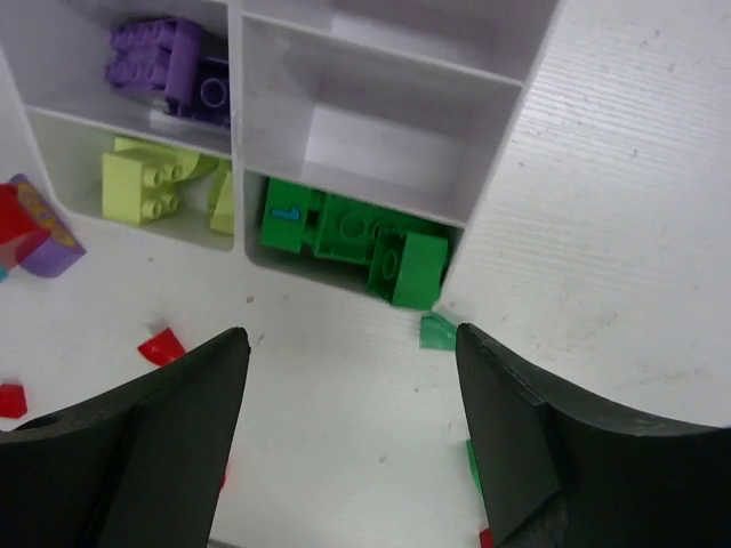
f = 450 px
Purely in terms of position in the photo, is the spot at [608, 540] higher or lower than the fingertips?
lower

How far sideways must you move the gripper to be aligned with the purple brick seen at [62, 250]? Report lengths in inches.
left by 7.4 in

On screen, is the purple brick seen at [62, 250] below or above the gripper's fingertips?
above

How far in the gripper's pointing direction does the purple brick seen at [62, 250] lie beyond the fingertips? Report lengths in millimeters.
115 mm

